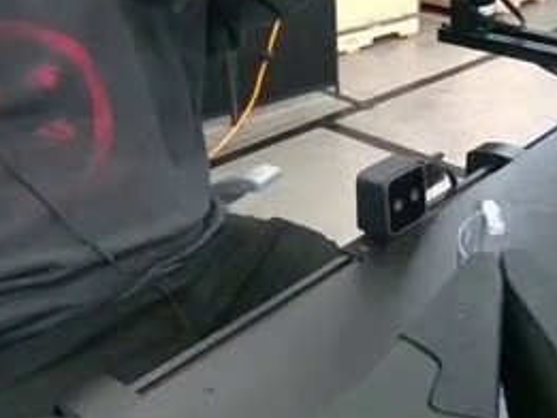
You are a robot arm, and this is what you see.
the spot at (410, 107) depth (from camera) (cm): 289.4
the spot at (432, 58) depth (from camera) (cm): 347.1
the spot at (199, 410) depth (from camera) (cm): 35.4
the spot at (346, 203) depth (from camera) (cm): 219.5
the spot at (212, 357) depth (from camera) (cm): 38.7
